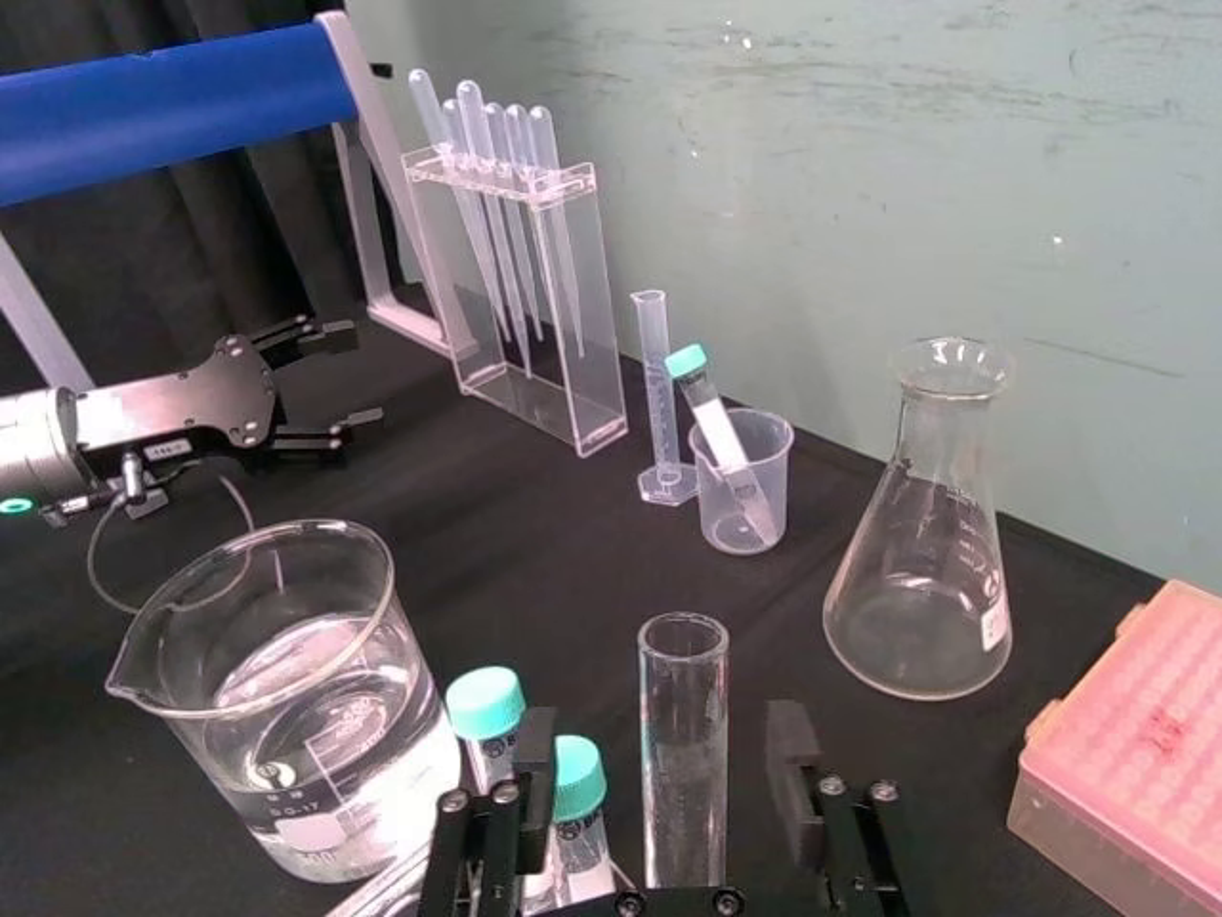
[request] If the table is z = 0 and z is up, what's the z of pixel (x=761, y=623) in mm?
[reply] 0 mm
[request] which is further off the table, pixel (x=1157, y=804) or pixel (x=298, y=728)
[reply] pixel (x=298, y=728)
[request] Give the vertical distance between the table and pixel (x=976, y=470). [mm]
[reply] 110 mm
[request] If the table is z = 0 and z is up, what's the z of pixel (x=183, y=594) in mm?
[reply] 117 mm
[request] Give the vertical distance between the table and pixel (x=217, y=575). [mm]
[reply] 115 mm
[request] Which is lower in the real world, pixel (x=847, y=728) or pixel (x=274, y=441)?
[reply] pixel (x=847, y=728)
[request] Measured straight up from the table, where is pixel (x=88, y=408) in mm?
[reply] 132 mm
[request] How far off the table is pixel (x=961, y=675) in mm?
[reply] 17 mm
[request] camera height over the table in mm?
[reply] 301 mm
